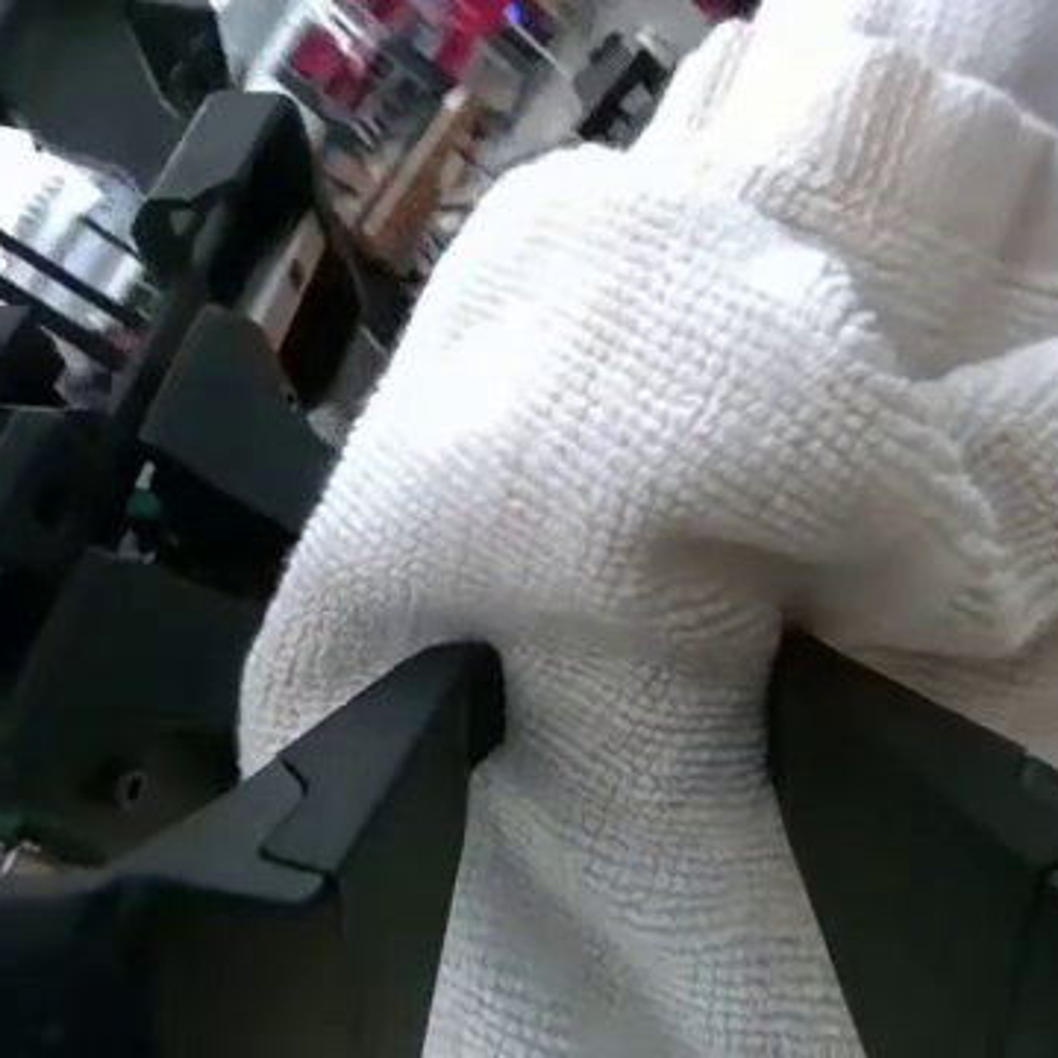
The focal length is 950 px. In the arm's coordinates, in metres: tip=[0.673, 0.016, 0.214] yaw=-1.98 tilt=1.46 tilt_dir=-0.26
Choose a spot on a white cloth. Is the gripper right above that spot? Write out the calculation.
White cloth: pixel (871, 368)
Where the gripper would land: (619, 691)
Offset right in the picture ≈ 0.045 m
Offset up in the picture ≈ -0.002 m
Picture right, in the arm's axes = (cos(yaw), sin(yaw)) = (cos(-1.98), sin(-1.98)) = (-0.398, -0.917)
Picture up, in the arm's axes = (-sin(yaw), cos(yaw)) = (0.917, -0.398)
Move = offset right * picture right + offset up * picture up = 0.045 * (-0.398, -0.917) + (-0.002) * (0.917, -0.398) = (-0.020, -0.040) m
Goal = tip + move = (0.673, 0.016) + (-0.020, -0.040) = (0.653, -0.024) m
Distance to move = sqrt((-0.020)^2 + (-0.040)^2) = 0.045 m
Lined up (within 0.02 m)? 0.045 >= 0.02, so no
